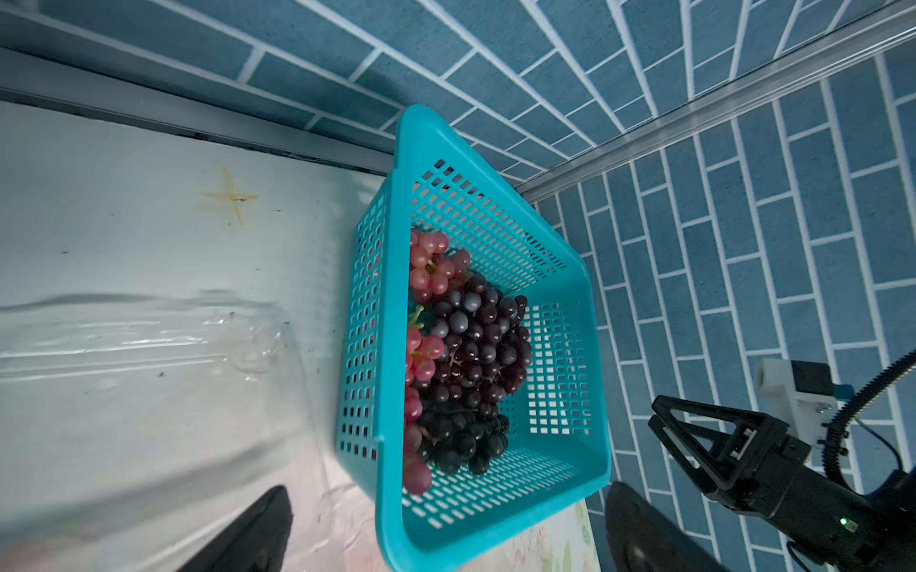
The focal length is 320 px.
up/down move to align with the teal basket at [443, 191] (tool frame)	up: 1.8 in
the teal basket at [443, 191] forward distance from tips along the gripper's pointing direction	8.8 in
